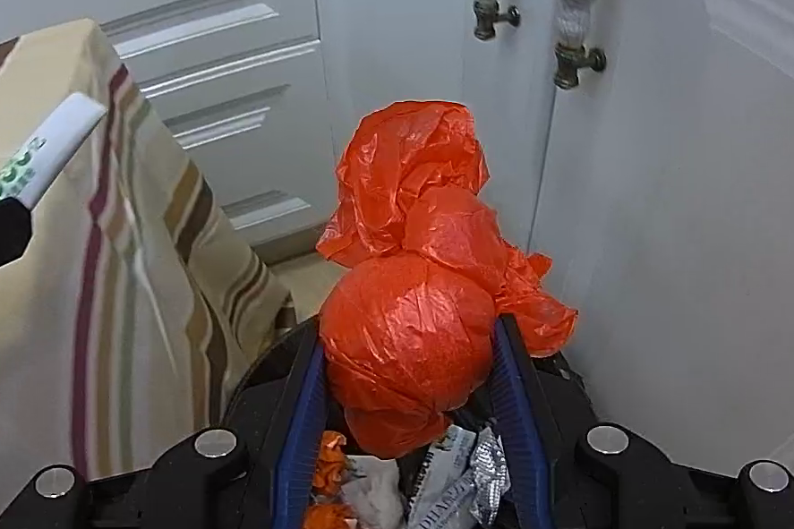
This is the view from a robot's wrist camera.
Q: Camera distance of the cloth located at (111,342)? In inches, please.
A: ~9.3 in.
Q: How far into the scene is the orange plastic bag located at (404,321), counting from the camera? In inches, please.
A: ~4.1 in.
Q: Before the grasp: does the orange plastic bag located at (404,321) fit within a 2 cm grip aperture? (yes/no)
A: No.
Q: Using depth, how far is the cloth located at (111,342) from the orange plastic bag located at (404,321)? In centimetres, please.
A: ~20.2 cm.
